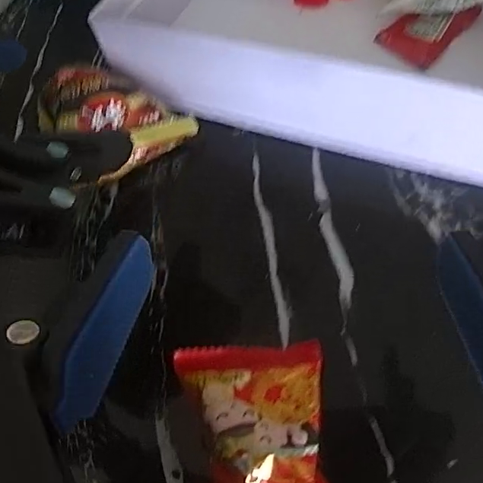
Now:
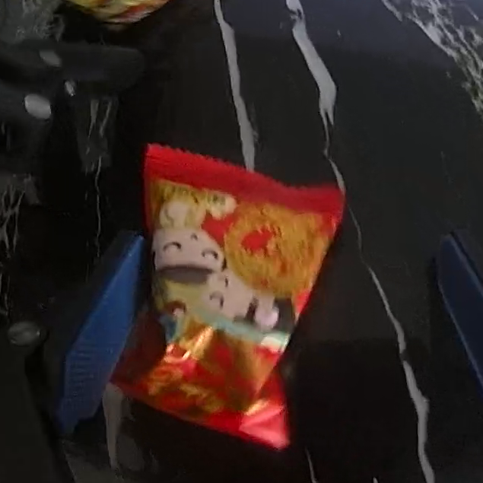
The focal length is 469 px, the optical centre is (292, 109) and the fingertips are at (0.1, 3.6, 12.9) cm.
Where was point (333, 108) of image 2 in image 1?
[351, 294]
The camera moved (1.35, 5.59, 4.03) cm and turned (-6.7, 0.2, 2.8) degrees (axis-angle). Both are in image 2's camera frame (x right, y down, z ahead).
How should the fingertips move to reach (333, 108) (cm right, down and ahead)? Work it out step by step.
In image 1: (351, 294)
Lens distortion: too large to triangulate
Depth ~ 15.6 cm
Right of the camera = (x - centre x) * depth / focal length = (333 - 292) * 15.6 / 469 = 1.4 cm
Down from the camera = (y - centre y) * depth / focal length = (108 - 109) * 15.6 / 469 = 0.0 cm
Offset = (right, down, depth) - fingertips = (1.4, 0.0, 15.6) - (0.1, 3.6, 12.9) = (1.3, -3.6, 2.7) cm
Between the fingers? no
